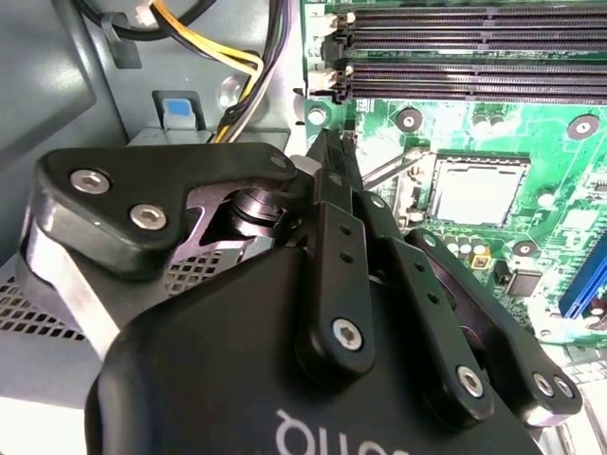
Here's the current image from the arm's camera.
How far does the camera sit from the thin socket lever @ (x=388, y=171) (mm)?

195 millimeters

What's the depth of pixel (x=126, y=285) in this frame (mm)?

73 millimeters

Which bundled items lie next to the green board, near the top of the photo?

A bundle of yellow, black and other coloured wires lies next to the green board.

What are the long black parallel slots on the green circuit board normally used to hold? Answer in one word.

Memory

Seen from the camera, which is farther off, pixel (x=327, y=416) or pixel (x=463, y=149)?

pixel (x=463, y=149)

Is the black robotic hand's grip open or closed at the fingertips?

The hand is closed, with its fingertips brought together.

distance pixel (x=270, y=48) and pixel (x=327, y=416)
Answer in mm.

142 millimeters

